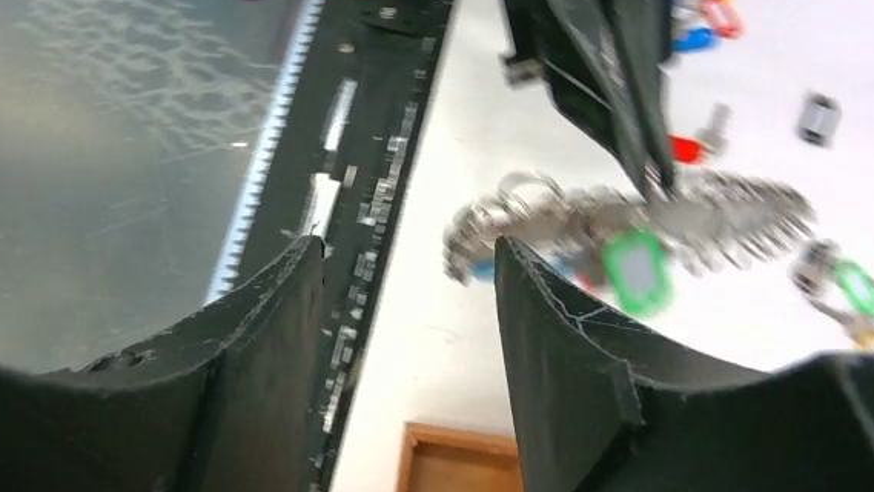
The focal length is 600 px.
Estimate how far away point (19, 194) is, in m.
0.519
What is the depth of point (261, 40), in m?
0.569
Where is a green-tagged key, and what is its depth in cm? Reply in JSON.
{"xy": [635, 257], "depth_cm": 22.3}
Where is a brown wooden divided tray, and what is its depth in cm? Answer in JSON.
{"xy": [460, 491], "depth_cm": 46.3}
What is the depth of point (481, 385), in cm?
49.0
